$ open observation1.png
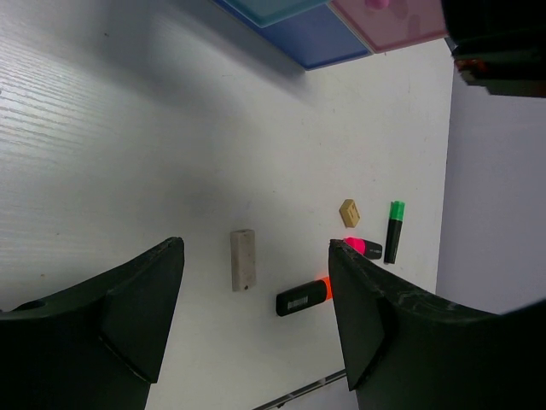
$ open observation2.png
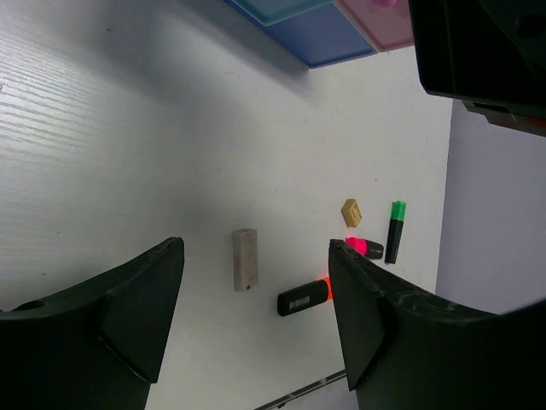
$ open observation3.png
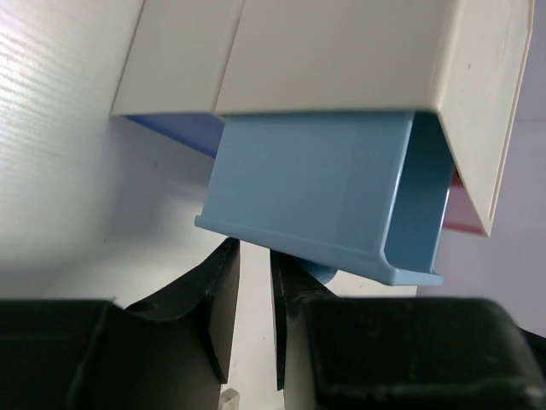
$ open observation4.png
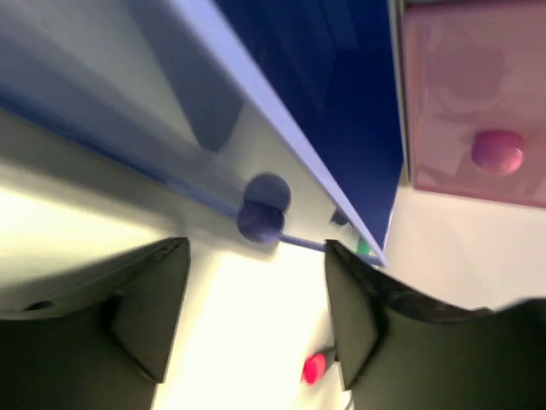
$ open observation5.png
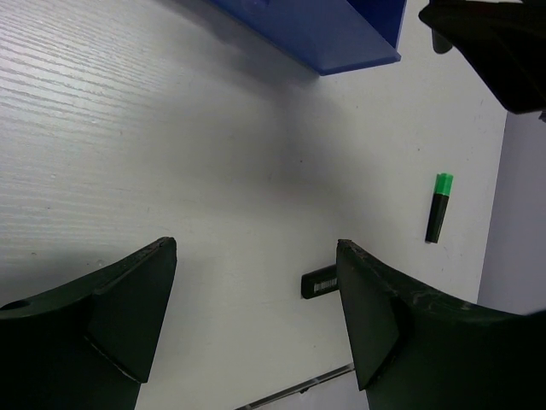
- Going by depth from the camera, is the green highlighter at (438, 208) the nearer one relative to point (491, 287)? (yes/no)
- yes
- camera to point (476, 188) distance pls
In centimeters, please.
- The camera is 63.4 centimetres from point (476, 188).
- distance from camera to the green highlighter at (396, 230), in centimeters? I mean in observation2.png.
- Somewhere near 55.3 centimetres.
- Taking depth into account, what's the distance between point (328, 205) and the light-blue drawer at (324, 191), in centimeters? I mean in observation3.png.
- Somewhere around 0.5 centimetres.
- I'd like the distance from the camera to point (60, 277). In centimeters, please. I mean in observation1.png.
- 20.2 centimetres.
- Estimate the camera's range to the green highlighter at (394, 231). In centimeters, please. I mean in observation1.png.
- 55.5 centimetres from the camera.
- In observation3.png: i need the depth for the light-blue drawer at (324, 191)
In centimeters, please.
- I'd say 10.3 centimetres.
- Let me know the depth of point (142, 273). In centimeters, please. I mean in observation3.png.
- Depth: 20.8 centimetres.
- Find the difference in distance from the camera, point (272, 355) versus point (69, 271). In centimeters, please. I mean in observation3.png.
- Point (272, 355) is 16.6 centimetres farther back.
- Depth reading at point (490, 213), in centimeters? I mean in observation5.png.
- Point (490, 213) sits about 71.4 centimetres away.
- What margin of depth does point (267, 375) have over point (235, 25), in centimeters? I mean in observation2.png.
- Around 5.9 centimetres, I think.
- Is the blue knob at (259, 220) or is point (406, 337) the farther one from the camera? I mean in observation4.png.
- The blue knob at (259, 220), it's more distant.
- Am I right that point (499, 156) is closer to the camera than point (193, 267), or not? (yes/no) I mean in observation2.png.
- no
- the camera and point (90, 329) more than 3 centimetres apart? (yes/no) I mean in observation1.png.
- yes
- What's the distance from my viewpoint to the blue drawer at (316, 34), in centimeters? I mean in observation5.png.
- About 24.0 centimetres.
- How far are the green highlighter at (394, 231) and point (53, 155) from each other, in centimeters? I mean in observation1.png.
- 49.8 centimetres or so.
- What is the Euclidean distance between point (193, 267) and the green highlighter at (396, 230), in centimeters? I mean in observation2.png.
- Around 39.4 centimetres.
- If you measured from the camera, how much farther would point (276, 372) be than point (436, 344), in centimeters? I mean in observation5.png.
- It's 25.8 centimetres deeper.
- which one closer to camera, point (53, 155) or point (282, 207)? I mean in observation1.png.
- Closer: point (53, 155)
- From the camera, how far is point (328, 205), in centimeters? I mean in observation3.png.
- I'd estimate 10.2 centimetres.
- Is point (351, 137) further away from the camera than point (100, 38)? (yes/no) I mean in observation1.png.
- yes
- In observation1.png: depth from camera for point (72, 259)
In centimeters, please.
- I'd say 20.7 centimetres.
